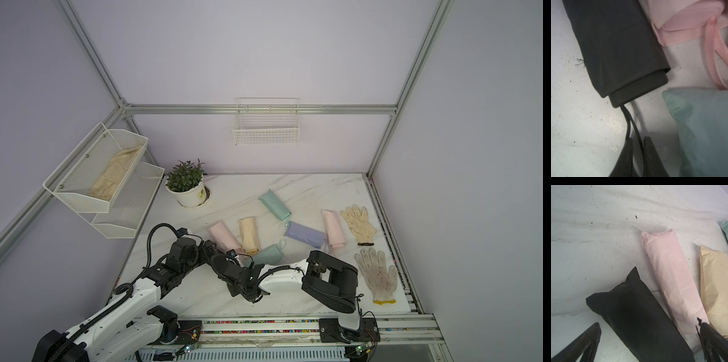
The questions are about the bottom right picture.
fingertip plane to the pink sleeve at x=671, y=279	7.3cm
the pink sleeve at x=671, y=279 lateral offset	3.2cm to the right
